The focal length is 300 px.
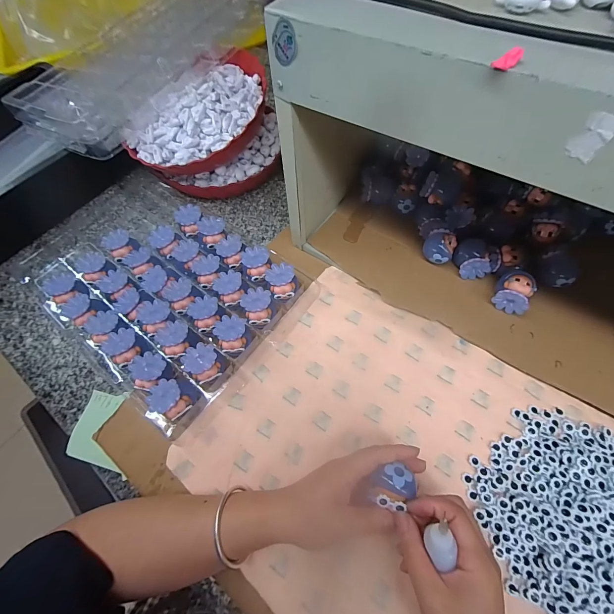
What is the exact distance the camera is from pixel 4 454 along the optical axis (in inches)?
40.79

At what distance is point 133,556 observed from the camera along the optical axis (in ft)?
0.824

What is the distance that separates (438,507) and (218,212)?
501 mm

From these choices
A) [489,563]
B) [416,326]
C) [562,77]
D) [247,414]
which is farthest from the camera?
[416,326]

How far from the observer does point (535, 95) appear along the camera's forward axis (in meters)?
0.180

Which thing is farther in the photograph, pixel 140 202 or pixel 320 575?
pixel 140 202

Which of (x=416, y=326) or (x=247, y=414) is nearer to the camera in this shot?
(x=247, y=414)

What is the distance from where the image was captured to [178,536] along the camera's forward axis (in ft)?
0.850

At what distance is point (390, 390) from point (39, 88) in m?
0.671

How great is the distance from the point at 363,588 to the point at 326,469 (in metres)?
0.115

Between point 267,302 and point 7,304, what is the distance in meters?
0.403

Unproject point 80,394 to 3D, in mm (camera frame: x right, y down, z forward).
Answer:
(-286, 111, 385)

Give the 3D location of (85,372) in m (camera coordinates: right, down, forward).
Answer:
(-0.291, 0.085, 0.399)

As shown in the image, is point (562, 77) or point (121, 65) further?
point (121, 65)

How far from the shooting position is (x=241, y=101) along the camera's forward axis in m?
0.448

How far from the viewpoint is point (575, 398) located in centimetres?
34.9

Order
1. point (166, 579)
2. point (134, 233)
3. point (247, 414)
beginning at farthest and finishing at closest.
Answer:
point (134, 233)
point (247, 414)
point (166, 579)

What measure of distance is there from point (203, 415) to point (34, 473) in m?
1.271

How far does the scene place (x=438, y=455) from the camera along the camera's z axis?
335mm

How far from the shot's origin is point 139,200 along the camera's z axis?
544mm

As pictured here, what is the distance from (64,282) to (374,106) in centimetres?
42.3

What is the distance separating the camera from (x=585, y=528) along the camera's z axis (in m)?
0.272

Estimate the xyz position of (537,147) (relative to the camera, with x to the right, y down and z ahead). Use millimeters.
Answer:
(150, -104, 199)
